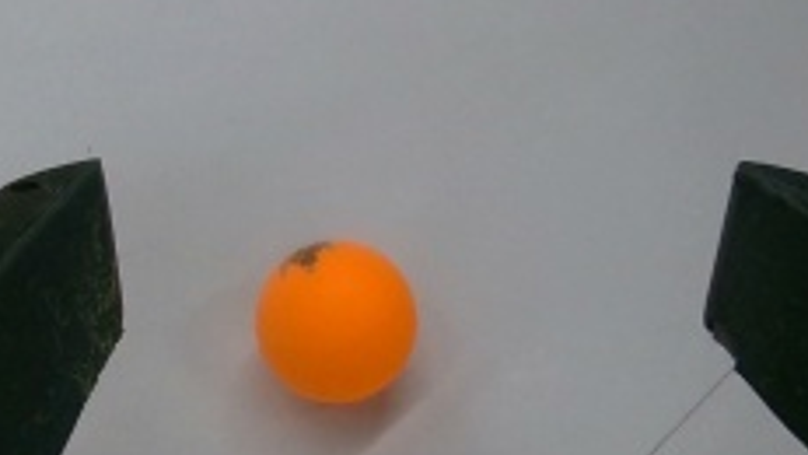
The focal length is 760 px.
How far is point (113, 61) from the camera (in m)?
0.259
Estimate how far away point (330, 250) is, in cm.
17.9
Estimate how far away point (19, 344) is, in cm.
7.6
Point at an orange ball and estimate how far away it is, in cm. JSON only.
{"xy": [337, 313], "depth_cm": 17.2}
